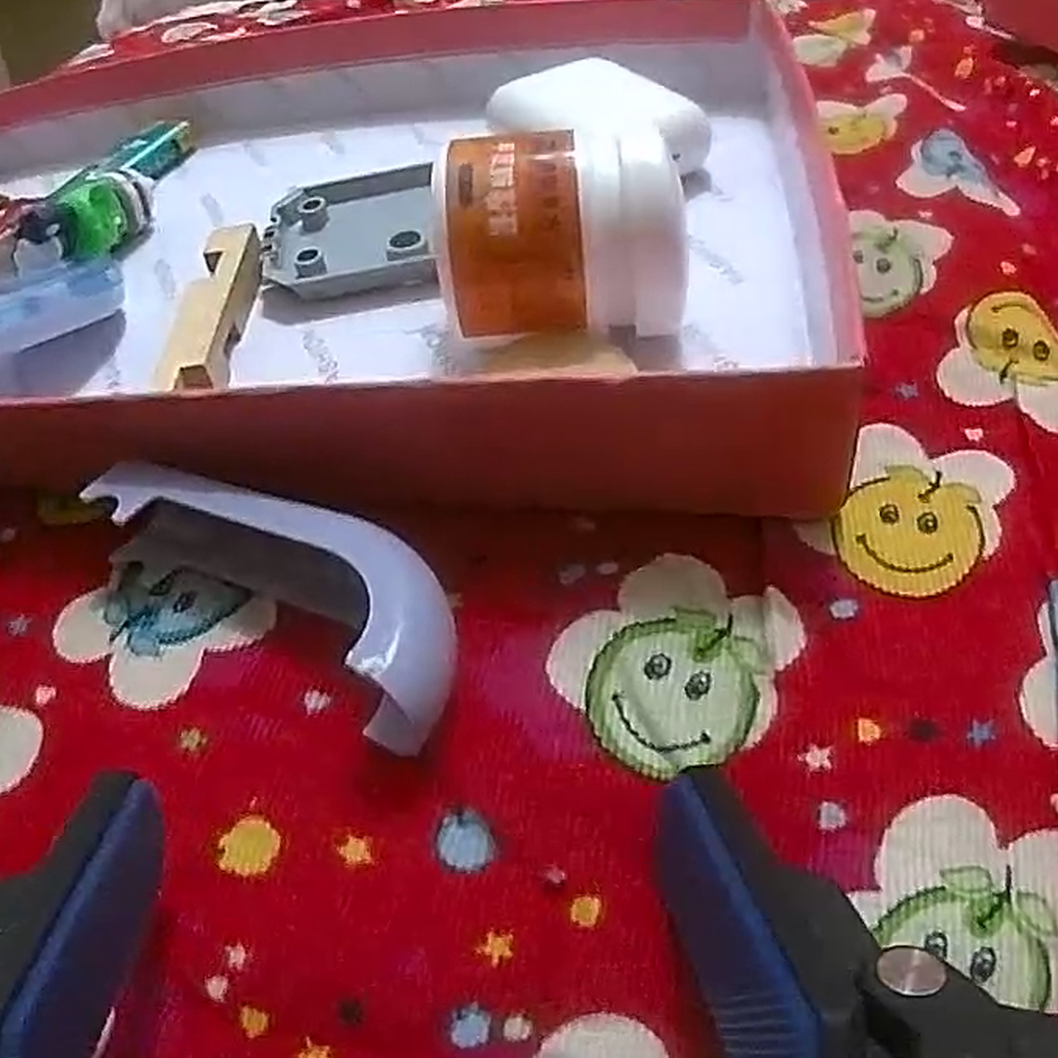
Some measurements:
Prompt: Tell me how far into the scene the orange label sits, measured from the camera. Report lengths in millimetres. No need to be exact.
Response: 160 mm.

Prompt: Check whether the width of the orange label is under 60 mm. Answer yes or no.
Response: Yes.

